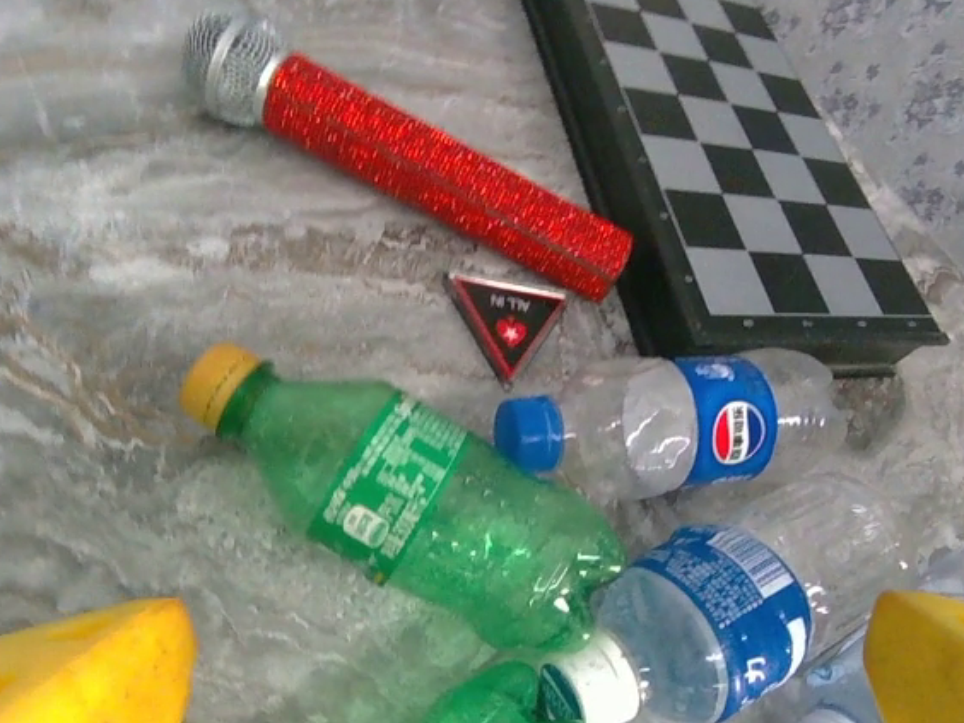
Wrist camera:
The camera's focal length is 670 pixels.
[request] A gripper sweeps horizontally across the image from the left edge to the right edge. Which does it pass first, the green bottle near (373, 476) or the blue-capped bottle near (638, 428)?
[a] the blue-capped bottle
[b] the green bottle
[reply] b
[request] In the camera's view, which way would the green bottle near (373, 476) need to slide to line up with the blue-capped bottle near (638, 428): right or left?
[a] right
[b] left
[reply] a
